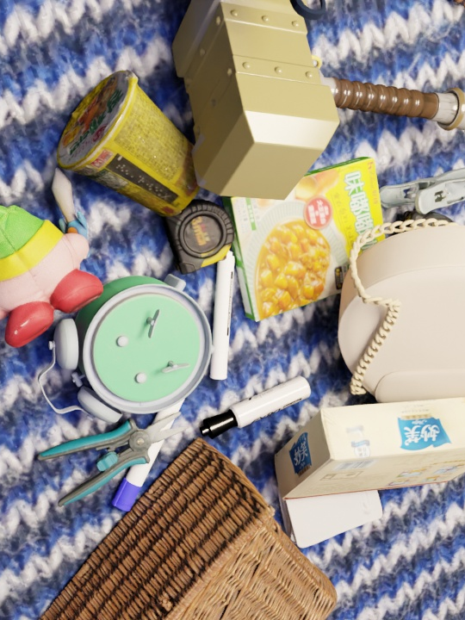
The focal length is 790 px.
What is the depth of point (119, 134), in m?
0.646
